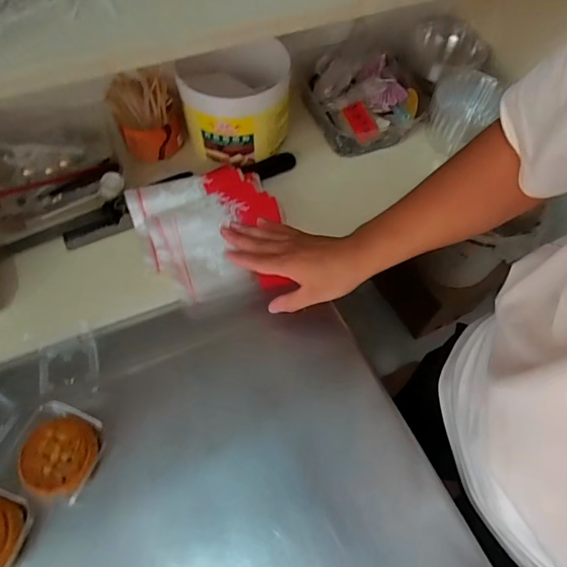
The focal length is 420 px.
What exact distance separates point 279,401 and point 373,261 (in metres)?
0.208

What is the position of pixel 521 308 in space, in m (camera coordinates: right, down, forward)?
(0.201, 0.021, 0.350)

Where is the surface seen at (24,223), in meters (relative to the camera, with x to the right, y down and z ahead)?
(-0.322, -0.075, 0.517)

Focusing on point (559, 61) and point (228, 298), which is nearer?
point (559, 61)

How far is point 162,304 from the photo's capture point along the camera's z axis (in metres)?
0.504

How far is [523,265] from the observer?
0.383 meters

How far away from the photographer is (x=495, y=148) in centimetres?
34.2

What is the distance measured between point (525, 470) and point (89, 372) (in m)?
0.423

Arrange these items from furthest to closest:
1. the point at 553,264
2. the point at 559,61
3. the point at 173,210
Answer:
1. the point at 173,210
2. the point at 553,264
3. the point at 559,61

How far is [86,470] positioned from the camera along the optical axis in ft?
1.302

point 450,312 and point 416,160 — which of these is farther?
point 450,312

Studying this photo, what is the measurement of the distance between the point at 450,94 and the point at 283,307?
43.0 cm

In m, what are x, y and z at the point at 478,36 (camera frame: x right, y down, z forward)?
(0.302, -0.382, 0.642)

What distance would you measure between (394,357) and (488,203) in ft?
3.419

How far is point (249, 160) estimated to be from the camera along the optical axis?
1.884 ft

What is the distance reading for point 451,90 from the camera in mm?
618

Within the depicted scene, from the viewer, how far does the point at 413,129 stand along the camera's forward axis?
0.617 m

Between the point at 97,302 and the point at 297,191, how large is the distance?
0.990 ft

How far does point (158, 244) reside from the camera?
1.635 ft

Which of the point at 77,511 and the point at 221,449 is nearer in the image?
the point at 77,511

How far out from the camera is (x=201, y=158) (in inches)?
22.90

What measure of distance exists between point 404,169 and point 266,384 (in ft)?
1.216

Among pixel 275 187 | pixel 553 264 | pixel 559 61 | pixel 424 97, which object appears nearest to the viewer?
pixel 559 61
